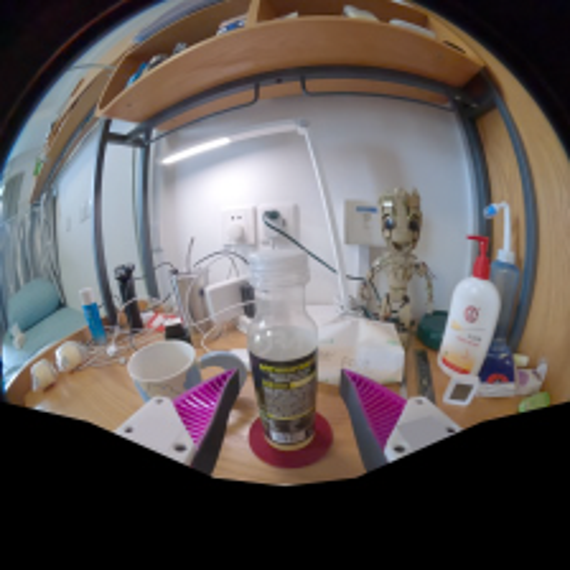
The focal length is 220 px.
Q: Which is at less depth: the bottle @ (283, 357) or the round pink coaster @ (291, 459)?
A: the bottle
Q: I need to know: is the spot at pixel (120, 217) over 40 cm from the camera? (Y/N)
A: Y
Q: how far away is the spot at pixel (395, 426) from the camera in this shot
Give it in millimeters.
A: approximately 72 mm
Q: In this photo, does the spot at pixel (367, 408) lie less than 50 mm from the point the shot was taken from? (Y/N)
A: N
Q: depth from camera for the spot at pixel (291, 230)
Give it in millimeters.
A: approximately 468 mm
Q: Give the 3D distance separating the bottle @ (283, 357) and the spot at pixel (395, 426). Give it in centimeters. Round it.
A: approximately 8 cm
